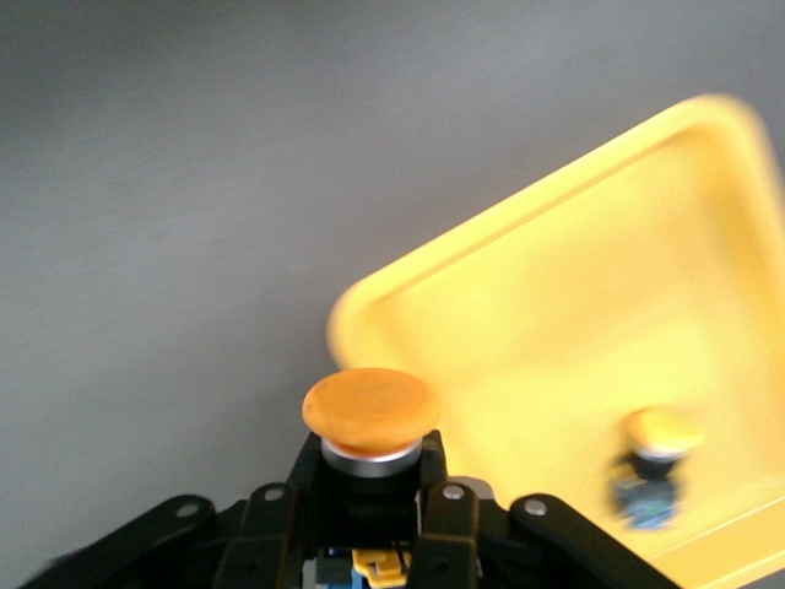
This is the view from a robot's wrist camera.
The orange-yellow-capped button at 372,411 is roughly 39 mm across.
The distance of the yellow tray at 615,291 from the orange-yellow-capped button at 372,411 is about 232 mm.
